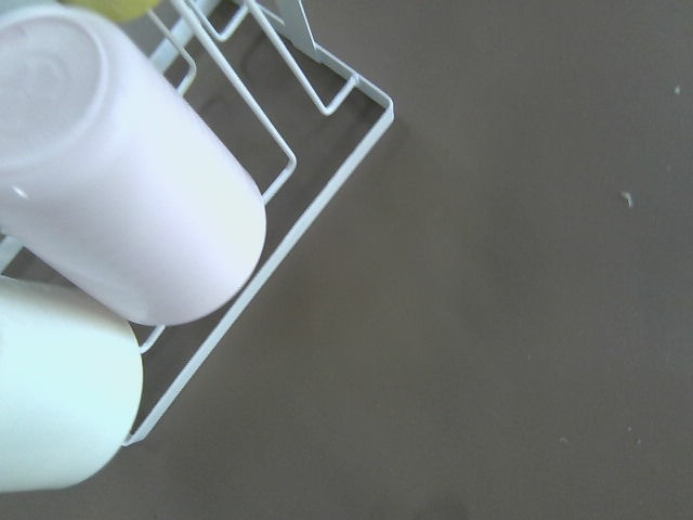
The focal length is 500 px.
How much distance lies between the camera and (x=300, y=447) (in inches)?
9.45

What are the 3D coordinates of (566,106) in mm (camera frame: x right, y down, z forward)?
(107, -76, 246)

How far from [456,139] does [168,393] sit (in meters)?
0.190

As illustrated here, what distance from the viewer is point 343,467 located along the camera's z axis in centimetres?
23.6

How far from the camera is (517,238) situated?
24.1 cm

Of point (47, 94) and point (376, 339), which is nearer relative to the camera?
point (47, 94)

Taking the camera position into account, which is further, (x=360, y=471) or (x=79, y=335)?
(x=360, y=471)

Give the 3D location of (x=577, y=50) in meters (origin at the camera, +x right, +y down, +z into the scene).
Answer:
(0.114, -0.105, 0.249)

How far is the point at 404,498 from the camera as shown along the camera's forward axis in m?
0.231

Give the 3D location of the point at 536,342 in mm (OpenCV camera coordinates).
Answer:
(88, 37, 233)

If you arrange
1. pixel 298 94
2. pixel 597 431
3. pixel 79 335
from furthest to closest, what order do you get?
pixel 298 94 > pixel 597 431 > pixel 79 335

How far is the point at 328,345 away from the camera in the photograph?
245mm

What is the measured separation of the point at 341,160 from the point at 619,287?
145mm

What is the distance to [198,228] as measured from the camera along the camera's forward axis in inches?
6.29

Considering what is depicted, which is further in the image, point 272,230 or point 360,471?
point 272,230

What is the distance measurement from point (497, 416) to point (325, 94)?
0.179m

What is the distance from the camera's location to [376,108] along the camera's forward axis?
25.7cm

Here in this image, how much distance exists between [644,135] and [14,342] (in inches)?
10.64

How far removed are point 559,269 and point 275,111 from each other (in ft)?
0.530

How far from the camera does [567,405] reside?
22.8 cm

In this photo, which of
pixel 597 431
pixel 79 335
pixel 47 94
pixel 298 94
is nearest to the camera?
pixel 47 94

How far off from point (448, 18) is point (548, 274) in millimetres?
140

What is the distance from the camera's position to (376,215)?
250 millimetres
